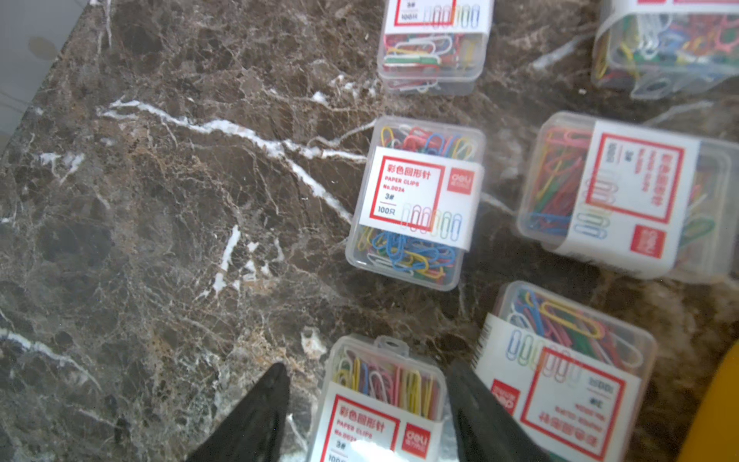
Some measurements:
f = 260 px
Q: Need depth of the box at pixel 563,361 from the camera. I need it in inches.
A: 3.8
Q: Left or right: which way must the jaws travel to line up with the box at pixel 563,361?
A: right
